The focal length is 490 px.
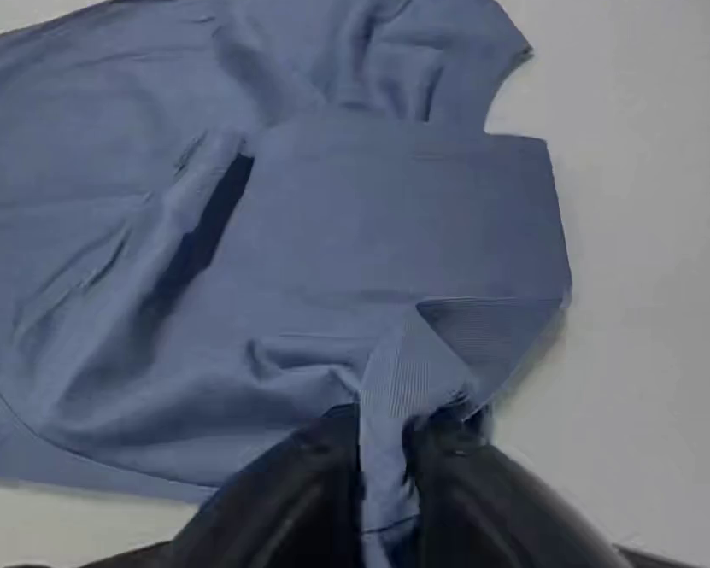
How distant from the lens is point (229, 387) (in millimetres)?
138

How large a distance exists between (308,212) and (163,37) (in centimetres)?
24.4

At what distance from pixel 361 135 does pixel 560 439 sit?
0.139 meters

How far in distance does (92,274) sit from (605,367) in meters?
0.193

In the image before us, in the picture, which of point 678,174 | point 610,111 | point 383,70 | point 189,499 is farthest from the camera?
point 383,70

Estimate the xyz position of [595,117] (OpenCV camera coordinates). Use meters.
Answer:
(0.118, -0.079, 0.208)

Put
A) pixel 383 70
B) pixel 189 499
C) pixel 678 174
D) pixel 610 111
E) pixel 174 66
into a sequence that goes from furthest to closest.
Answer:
pixel 174 66 > pixel 383 70 > pixel 610 111 > pixel 678 174 > pixel 189 499

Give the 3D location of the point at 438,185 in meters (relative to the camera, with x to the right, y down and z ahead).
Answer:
(0.031, -0.036, 0.173)

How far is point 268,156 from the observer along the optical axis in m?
0.198

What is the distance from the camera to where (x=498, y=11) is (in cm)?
27.8

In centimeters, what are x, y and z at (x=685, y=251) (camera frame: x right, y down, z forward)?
(12.6, -0.8, 15.8)

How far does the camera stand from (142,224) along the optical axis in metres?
0.189

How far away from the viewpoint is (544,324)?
0.144 m

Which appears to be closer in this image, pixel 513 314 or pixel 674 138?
pixel 513 314

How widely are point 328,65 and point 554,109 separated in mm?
129

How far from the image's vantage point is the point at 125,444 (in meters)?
0.138

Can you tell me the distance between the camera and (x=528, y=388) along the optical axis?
14.1cm

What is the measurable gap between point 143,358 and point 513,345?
118mm

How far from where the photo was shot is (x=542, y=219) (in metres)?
0.169

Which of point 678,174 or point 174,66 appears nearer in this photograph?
point 678,174

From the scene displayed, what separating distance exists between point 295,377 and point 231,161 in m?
0.106

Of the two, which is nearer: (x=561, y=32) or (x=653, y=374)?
(x=653, y=374)

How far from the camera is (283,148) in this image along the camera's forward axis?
0.198m
